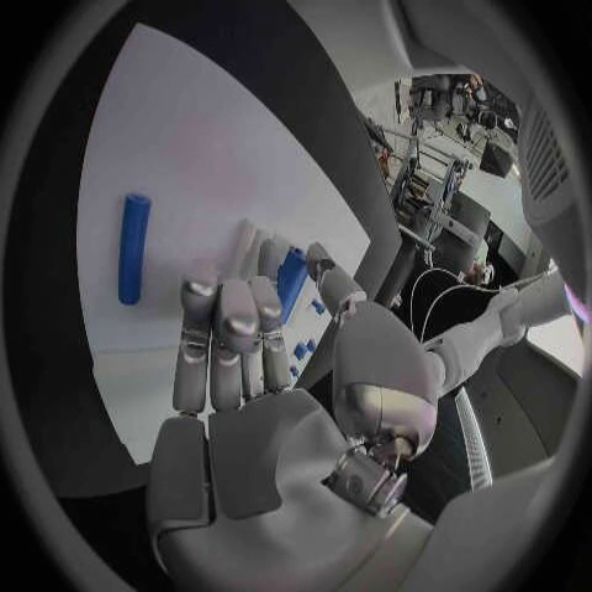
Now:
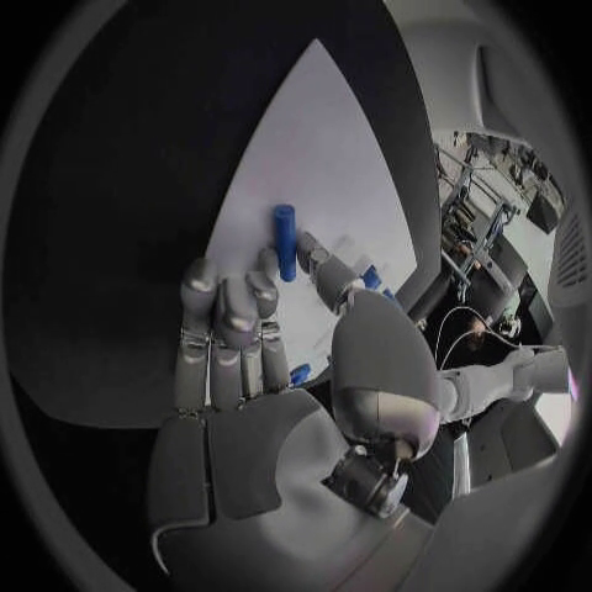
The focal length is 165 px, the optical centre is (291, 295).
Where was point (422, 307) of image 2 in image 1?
[392, 282]
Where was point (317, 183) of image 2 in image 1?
[175, 171]
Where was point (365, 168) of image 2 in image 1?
[242, 131]
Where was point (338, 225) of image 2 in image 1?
[226, 213]
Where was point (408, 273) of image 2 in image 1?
[363, 252]
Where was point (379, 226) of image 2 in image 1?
[293, 200]
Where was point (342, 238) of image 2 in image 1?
[240, 229]
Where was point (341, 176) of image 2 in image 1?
[206, 152]
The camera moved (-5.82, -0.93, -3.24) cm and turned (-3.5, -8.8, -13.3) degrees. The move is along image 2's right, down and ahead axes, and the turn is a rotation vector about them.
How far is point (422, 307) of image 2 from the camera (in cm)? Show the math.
Match in image 1: (392, 282)
Lens distortion: too large to triangulate
Estimated depth ≈ 108.8 cm
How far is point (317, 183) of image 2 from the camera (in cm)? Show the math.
Match in image 1: (175, 171)
Lens distortion: too large to triangulate
Estimated depth ≈ 10.6 cm
